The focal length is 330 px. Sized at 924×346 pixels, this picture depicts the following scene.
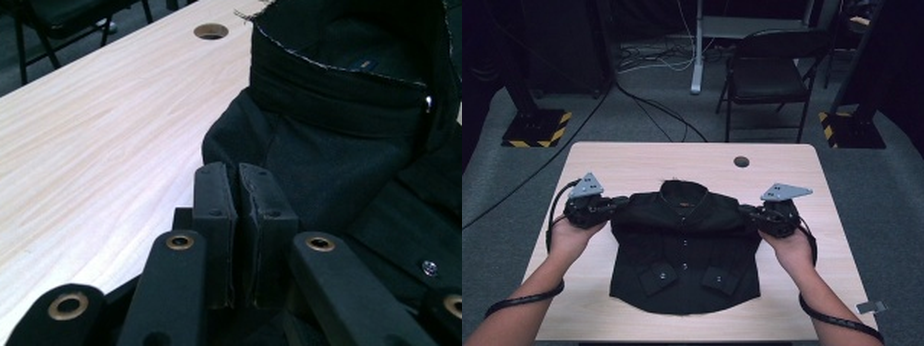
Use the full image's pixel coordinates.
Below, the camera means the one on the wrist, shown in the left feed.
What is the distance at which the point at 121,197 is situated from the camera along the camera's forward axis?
278mm

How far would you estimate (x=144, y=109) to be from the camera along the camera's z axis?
35.7 cm

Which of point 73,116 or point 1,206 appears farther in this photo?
point 73,116

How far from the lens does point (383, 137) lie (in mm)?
192

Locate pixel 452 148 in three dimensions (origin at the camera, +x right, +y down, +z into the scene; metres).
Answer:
(0.203, -0.022, 0.323)

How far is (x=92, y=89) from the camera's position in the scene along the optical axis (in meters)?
0.377

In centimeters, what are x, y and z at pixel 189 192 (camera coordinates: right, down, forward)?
(-3.6, 1.7, 28.5)

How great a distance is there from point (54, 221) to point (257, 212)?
0.232 metres

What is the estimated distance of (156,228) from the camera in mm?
260

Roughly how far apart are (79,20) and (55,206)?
93.2 centimetres

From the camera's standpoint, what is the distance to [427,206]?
282mm

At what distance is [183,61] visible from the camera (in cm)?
42.2

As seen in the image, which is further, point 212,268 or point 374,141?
point 374,141

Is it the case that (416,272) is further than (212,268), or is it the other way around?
(416,272)

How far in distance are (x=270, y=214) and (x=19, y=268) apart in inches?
9.09

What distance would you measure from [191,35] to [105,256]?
344 millimetres

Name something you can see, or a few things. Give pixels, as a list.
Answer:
- collar (354, 77)

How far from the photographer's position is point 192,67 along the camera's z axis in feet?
1.353
